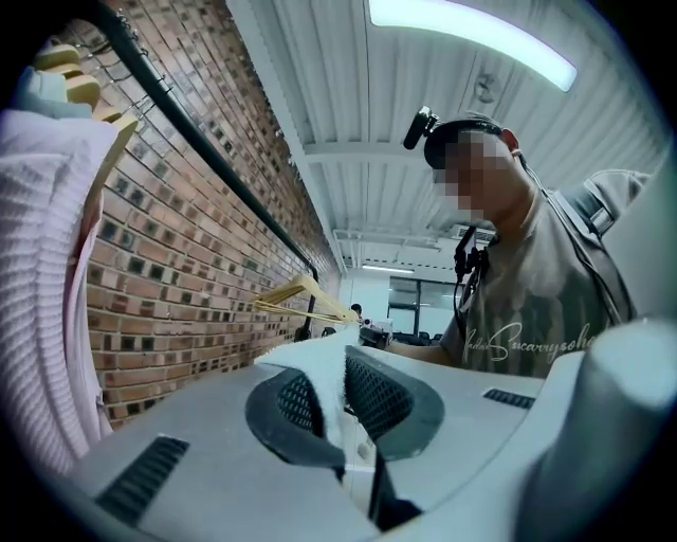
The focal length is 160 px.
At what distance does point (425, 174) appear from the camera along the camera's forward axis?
1498 mm

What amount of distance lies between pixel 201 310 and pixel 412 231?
9.656 feet

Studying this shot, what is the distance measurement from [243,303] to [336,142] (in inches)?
64.37

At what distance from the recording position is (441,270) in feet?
13.288

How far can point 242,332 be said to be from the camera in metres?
0.817

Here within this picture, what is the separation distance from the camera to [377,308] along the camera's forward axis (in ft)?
13.283

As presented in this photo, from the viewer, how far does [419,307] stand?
4.160 meters

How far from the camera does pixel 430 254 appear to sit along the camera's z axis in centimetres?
343.2

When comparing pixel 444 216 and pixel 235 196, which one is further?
pixel 444 216

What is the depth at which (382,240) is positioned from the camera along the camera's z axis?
9.231 feet

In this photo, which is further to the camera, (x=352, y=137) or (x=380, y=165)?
(x=380, y=165)

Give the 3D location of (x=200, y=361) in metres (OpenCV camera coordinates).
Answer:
(-0.599, 0.397, 0.521)

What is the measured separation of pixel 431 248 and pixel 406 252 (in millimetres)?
767

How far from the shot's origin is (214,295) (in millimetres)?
617

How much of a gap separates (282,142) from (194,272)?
3.356ft

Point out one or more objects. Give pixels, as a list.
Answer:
- rail (200, 143)

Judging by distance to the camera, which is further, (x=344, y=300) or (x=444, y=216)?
(x=344, y=300)

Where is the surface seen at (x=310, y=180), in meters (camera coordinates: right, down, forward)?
(-0.272, -0.936, 1.511)
